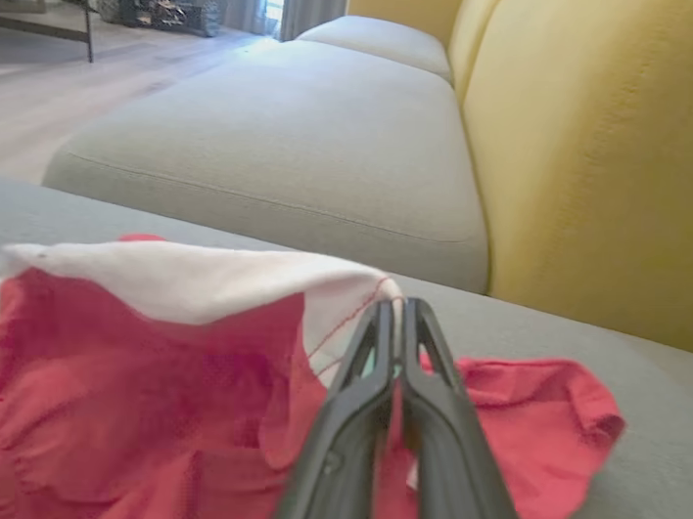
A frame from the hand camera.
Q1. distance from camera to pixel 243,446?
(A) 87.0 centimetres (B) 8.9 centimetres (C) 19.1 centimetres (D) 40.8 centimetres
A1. (C)

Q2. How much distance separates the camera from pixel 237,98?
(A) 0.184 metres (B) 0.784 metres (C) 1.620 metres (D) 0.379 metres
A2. (B)

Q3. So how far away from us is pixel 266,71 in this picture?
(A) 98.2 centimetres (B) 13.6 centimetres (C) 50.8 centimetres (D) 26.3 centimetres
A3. (A)

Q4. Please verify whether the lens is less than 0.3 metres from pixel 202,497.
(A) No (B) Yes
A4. (B)

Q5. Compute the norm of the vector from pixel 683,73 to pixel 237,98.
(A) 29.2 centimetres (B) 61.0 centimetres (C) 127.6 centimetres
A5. (B)

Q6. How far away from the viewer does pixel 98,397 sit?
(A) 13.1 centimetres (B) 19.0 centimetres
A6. (B)

